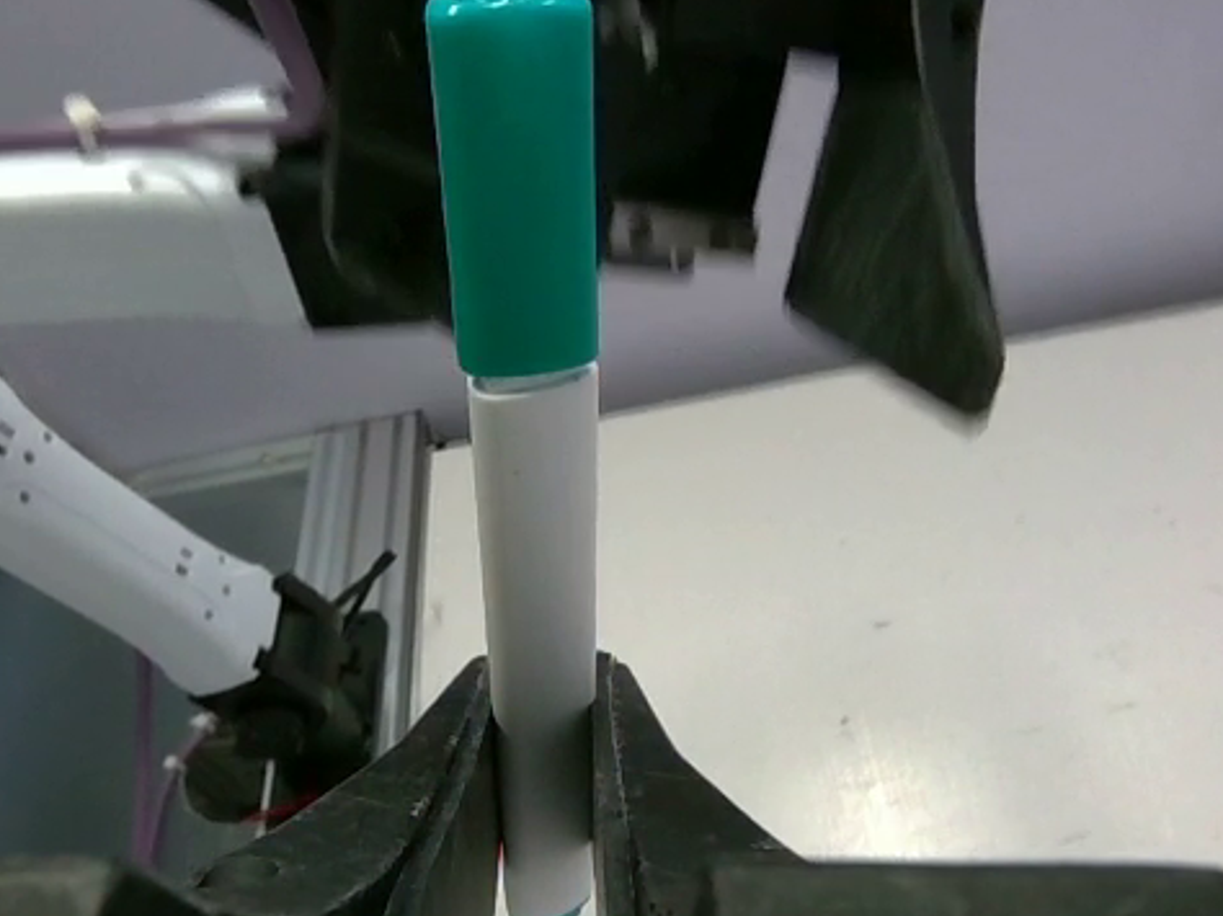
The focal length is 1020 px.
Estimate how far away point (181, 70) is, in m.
0.611
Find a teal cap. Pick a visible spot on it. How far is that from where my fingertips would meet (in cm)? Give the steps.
Where the fingertips would meet: at (548, 683), depth ≈ 14.9 cm
Teal cap: at (509, 39), depth ≈ 8.0 cm
Forward = object depth - fingertip depth = 8.0 - 14.9 = -6.9 cm
Right of the fingertips ≈ -0.1 cm
Down from the fingertips ≈ -5.9 cm
Distance = √(forward² + right² + down²) = √((-6.9)² + (-0.1)² + (-5.9)²) = 9.1 cm
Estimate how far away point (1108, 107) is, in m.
0.663
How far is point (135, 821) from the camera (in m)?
0.675
